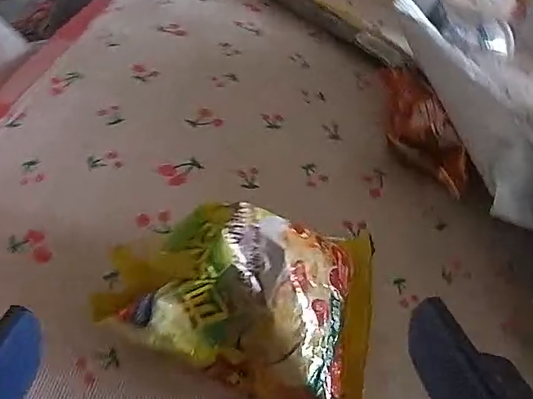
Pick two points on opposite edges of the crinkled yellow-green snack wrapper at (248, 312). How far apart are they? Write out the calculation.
Real span ≈ 5.2 cm
Edge pixels: (215, 378), (293, 223)
Span in the image = √((293 - 215)² + (378 - 223)²) = 174 px
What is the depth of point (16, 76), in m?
0.233
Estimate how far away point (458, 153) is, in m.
0.207
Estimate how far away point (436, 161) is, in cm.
21.3
